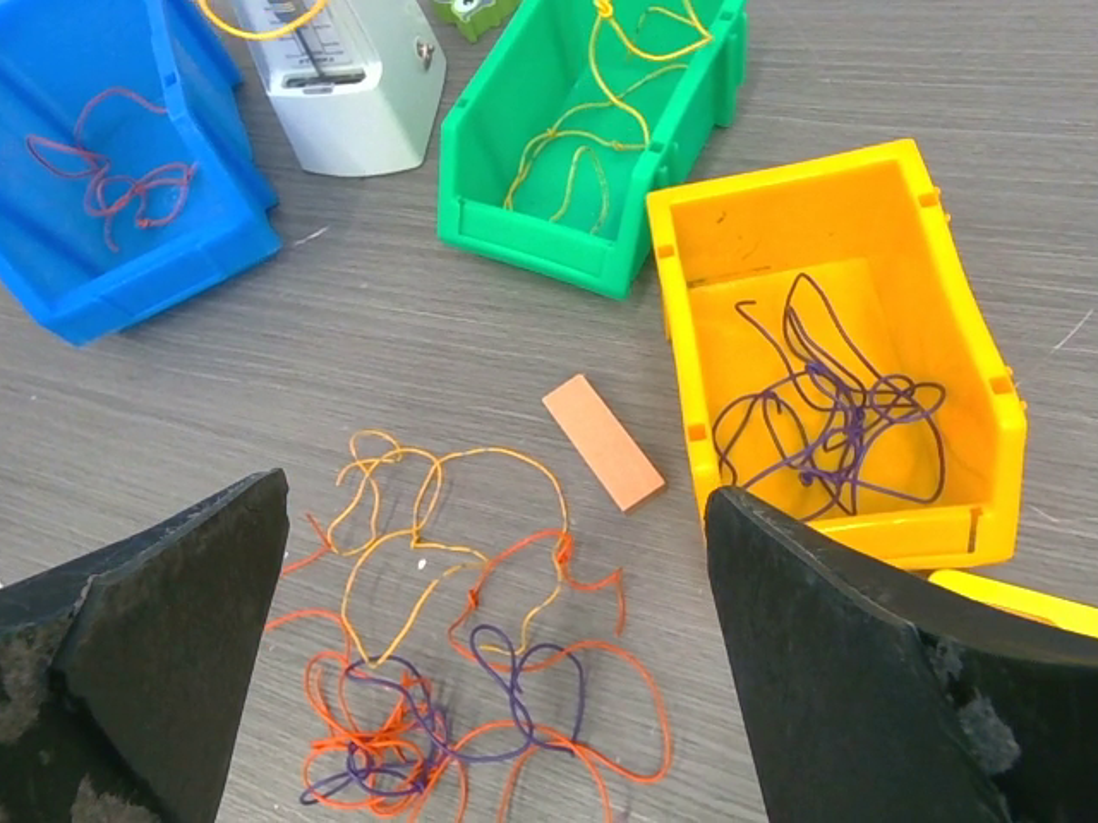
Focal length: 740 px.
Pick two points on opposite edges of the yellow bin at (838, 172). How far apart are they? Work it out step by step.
Actual size ~ 12.0 cm
Edge pixels: (679, 397), (994, 344)
Apparent size = sqrt((994 - 679)**2 + (397 - 344)**2) = 319 px
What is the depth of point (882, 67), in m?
0.437
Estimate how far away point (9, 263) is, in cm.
43.0
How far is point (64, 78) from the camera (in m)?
0.548
